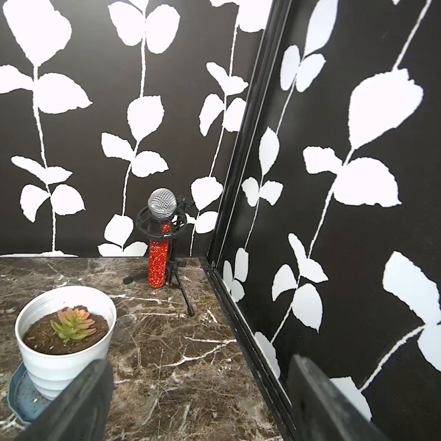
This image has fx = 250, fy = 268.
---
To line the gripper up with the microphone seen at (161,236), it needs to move 0.069 m to the left.
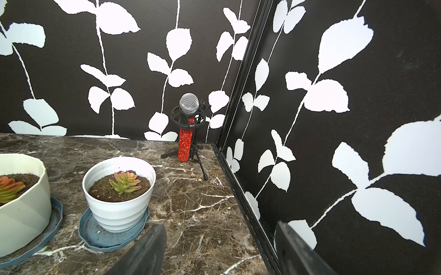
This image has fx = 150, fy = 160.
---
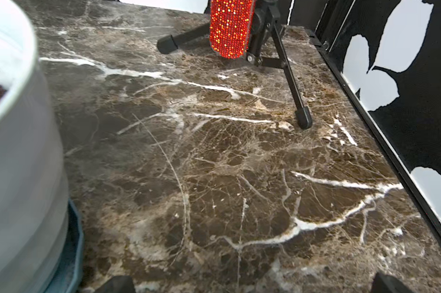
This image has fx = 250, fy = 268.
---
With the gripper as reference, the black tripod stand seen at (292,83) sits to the right.
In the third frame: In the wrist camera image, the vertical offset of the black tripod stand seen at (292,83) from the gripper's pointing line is 0.026 m up.
